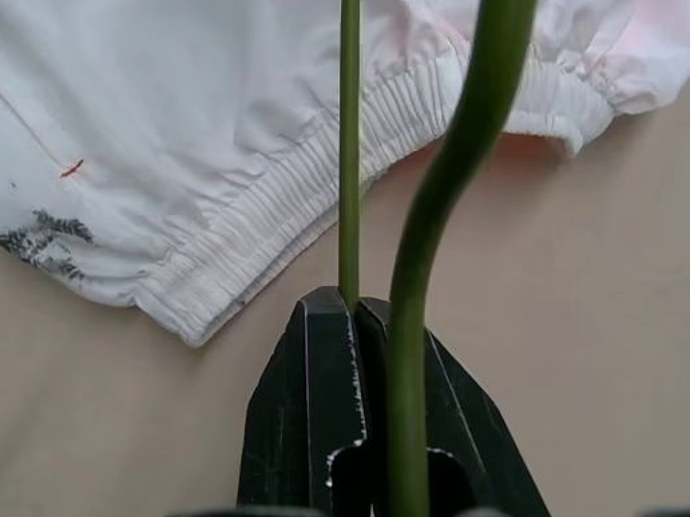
* **point (412, 382) observed depth:** 6.2 cm.
* **point (194, 314) distance from viewpoint:** 17.8 cm.
* **line length point (52, 283) to point (193, 370):** 5.6 cm.
* **point (110, 394) depth:** 17.5 cm.
